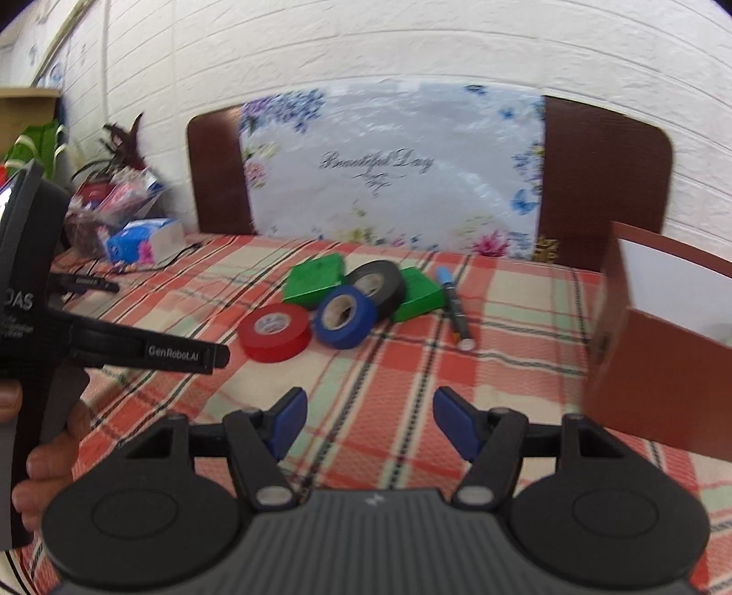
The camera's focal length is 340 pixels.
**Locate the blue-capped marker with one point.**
(454, 311)

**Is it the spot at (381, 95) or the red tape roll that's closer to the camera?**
The red tape roll

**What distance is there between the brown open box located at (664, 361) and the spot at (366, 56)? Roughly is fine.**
20 inches

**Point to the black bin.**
I can't see the black bin here.

